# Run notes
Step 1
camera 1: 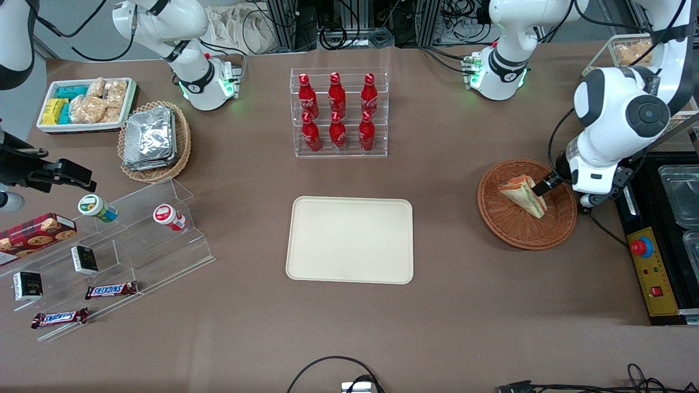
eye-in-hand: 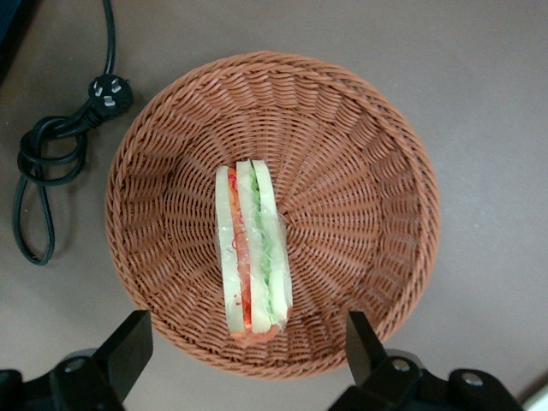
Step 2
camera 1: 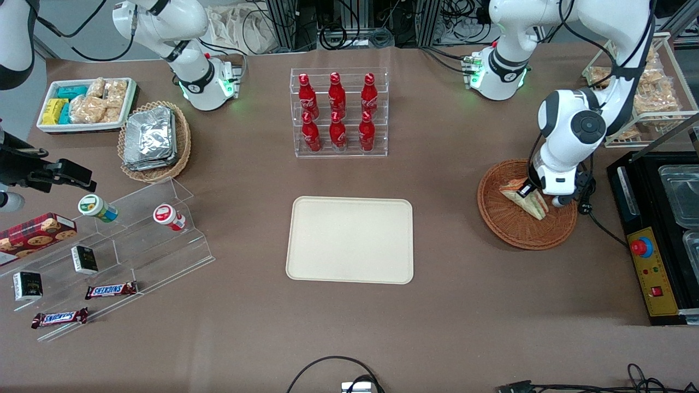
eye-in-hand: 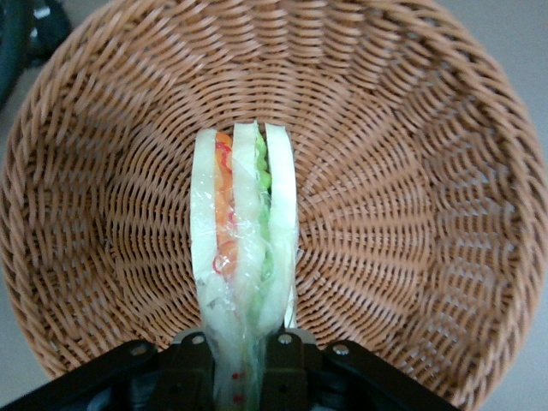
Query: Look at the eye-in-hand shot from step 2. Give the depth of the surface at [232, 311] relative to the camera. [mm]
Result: 125
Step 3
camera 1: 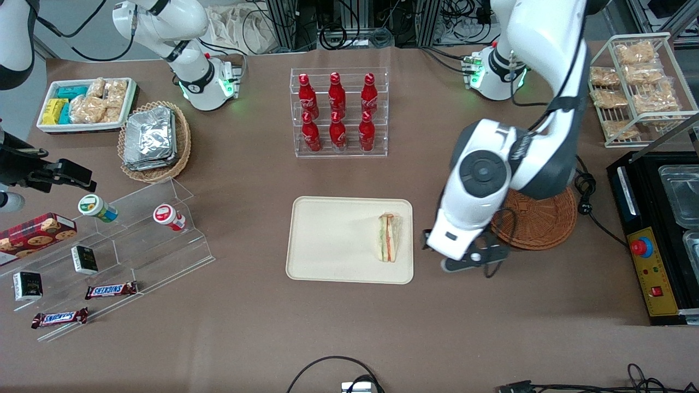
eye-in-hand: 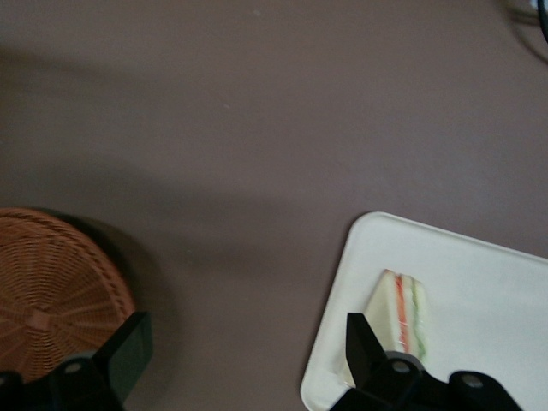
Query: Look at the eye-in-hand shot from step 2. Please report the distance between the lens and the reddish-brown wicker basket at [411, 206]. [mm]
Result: 207
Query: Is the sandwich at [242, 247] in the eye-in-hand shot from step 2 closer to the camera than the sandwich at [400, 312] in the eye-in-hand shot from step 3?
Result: Yes
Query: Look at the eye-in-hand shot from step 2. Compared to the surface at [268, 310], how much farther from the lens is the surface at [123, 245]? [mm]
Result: 93
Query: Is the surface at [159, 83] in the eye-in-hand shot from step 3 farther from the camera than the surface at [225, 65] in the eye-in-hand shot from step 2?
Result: Yes
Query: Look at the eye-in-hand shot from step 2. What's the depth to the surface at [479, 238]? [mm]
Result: 187
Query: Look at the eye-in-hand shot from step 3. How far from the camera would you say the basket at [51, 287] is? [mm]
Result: 412
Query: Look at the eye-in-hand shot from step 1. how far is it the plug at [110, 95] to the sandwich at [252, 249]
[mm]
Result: 199
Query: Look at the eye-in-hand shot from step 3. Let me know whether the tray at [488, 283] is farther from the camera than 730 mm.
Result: No
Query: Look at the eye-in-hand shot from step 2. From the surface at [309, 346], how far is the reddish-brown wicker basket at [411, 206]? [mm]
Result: 127
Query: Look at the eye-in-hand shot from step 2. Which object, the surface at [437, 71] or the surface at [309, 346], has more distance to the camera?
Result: surface at [437, 71]
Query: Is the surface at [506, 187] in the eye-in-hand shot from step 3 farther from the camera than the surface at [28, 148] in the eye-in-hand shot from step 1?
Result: Yes
